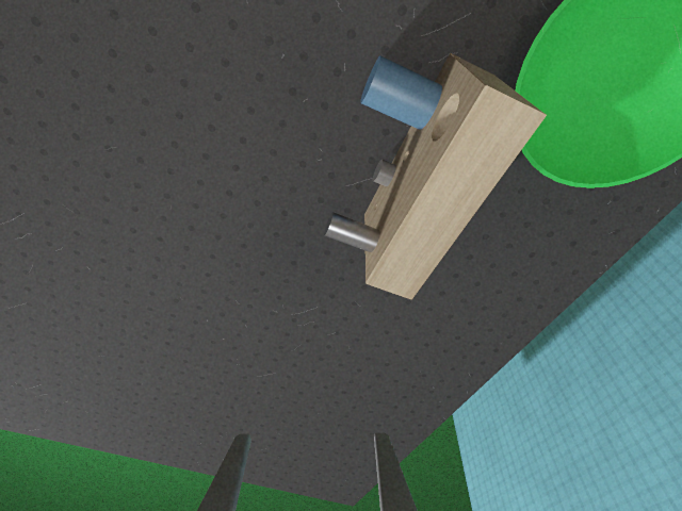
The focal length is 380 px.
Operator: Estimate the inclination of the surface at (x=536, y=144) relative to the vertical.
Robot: 41°
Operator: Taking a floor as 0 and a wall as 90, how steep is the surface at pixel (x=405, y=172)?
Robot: 90°
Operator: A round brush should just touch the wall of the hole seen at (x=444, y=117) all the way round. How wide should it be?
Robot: 2.8 cm
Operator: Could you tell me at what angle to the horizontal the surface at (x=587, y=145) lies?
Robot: 31°
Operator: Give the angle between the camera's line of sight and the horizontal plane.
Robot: 54°
